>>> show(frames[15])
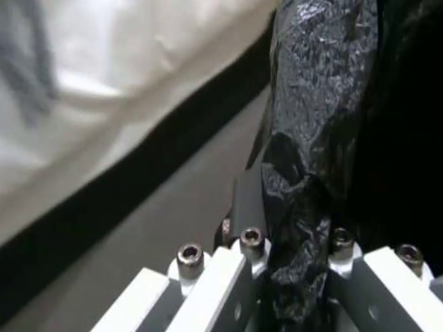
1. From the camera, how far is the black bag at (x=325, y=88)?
about 4.0 inches
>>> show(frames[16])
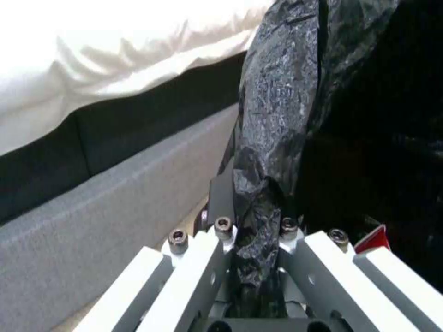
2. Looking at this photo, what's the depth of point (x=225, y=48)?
about 19.4 inches
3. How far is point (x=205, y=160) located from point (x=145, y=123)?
about 7.8 inches
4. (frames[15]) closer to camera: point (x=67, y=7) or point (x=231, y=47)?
point (x=67, y=7)
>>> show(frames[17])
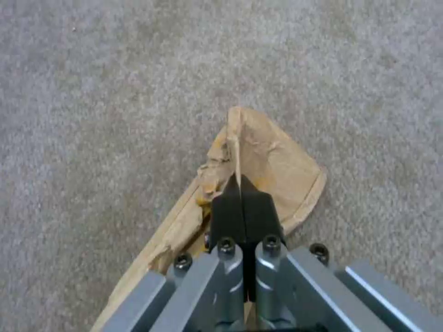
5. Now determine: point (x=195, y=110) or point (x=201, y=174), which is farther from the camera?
point (x=195, y=110)
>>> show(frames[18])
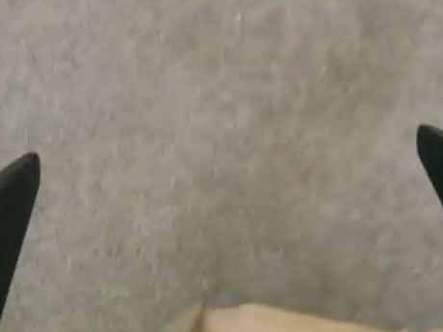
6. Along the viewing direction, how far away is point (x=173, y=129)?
about 15.6 inches
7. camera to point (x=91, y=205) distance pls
about 14.3 inches
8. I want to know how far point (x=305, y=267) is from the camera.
about 14.3 inches
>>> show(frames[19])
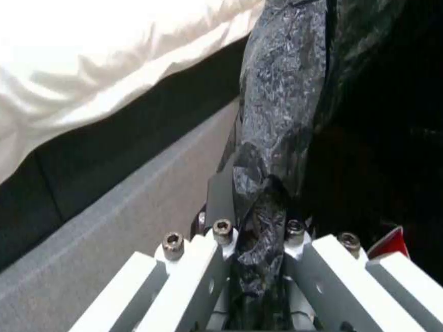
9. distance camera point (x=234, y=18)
about 21.0 inches
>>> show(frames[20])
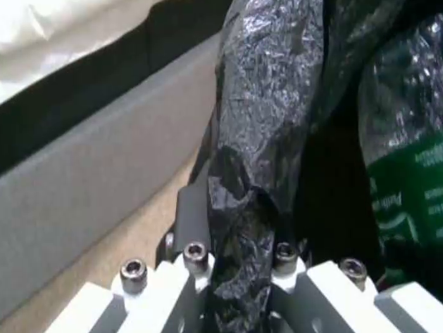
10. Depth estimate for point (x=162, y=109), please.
about 25.5 inches
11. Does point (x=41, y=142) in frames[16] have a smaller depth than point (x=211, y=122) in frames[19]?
yes
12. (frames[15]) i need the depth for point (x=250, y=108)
about 22.1 inches
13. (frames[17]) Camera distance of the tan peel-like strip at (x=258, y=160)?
about 5.5 inches
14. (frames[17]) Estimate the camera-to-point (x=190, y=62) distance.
about 7.5 inches
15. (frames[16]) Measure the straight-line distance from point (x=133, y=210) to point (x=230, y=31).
about 13.7 inches
